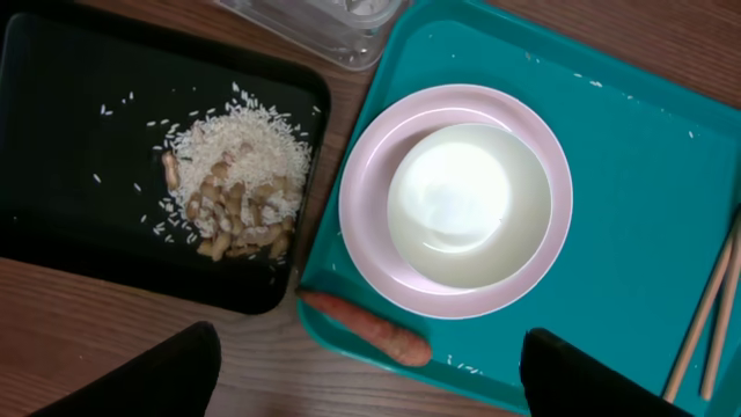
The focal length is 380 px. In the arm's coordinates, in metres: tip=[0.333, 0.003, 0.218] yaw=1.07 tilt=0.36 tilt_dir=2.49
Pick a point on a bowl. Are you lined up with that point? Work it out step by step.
Bowl: pixel (469, 191)
Spot straight below the gripper: (355, 226)
Error right in the image ≈ 0.093 m
Error up in the image ≈ 0.027 m
Image right, in the arm's axes = (cos(yaw), sin(yaw)) = (cos(1.07), sin(1.07)) = (0.480, 0.877)
Image up, in the arm's axes = (-sin(yaw), cos(yaw)) = (-0.877, 0.480)
Move = error right × image right + error up × image up = 0.093 × (0.480, 0.877) + 0.027 × (-0.877, 0.480) = (0.021, 0.095) m
New position = tip + move = (0.333, 0.003) + (0.021, 0.095) = (0.354, 0.098) m
Distance to move = √(0.021² + 0.095²) = 0.097 m
Lined up (within 0.02 m)? 0.097 ≥ 0.02, so no
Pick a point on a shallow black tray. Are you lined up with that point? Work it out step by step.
Shallow black tray: pixel (86, 56)
Spot straight below the gripper: (355, 226)
Error right in the image ≈ -0.211 m
Error up in the image ≈ 0.129 m
Image right, in the arm's axes = (cos(yaw), sin(yaw)) = (cos(1.07), sin(1.07)) = (0.480, 0.877)
Image up, in the arm's axes = (-sin(yaw), cos(yaw)) = (-0.877, 0.480)
Move = error right × image right + error up × image up = -0.211 × (0.480, 0.877) + 0.129 × (-0.877, 0.480) = (-0.214, -0.123) m
New position = tip + move = (0.333, 0.003) + (-0.214, -0.123) = (0.119, -0.120) m
Distance to move = √((-0.214)² + (-0.123)²) = 0.247 m
Lined up (within 0.02 m)? 0.247 ≥ 0.02, so no
